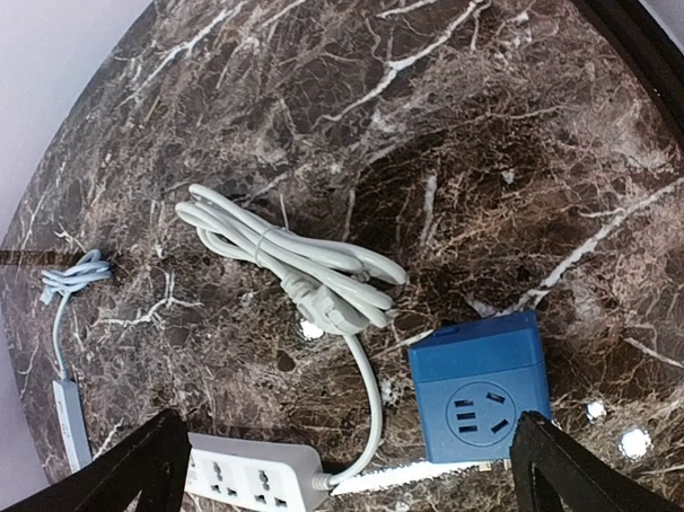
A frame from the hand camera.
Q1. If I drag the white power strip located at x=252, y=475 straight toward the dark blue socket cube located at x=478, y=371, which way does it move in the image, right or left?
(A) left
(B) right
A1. B

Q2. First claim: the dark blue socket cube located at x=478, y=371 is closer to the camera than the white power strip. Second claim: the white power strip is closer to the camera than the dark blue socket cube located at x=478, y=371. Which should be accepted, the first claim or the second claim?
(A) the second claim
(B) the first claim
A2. B

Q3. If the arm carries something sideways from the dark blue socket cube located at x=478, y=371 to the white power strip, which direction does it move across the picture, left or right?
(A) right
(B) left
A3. B

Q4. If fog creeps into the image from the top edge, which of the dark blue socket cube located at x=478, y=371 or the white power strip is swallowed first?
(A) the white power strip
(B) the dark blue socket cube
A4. B

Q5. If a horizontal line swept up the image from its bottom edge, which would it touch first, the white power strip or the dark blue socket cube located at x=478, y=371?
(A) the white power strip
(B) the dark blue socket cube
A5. A

